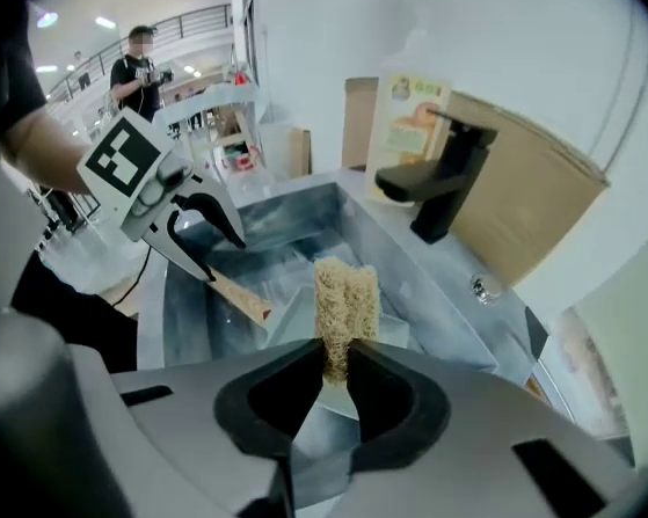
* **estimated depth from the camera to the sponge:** 4.4 inches
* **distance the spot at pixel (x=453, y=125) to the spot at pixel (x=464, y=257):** 7.3 inches
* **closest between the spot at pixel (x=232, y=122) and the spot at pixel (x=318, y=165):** the spot at pixel (x=318, y=165)
